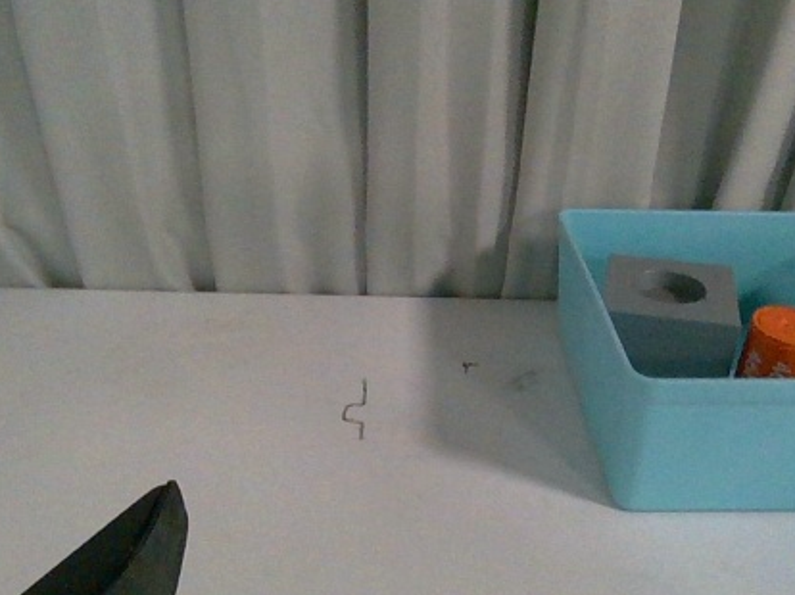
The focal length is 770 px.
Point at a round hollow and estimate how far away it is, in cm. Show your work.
Location: (671, 286)
Endpoints: (638, 285), (705, 285)
Apparent span = 705 - 638 = 67 px
True span ≈ 4.6 cm
Distance = focal length × true span / apparent span = 770 × 4.6 / 67 = 52.9 cm
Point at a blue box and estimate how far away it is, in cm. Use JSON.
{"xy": [684, 444], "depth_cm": 42.6}
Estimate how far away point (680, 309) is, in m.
0.499
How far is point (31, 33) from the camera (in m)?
0.541
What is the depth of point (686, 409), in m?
0.411
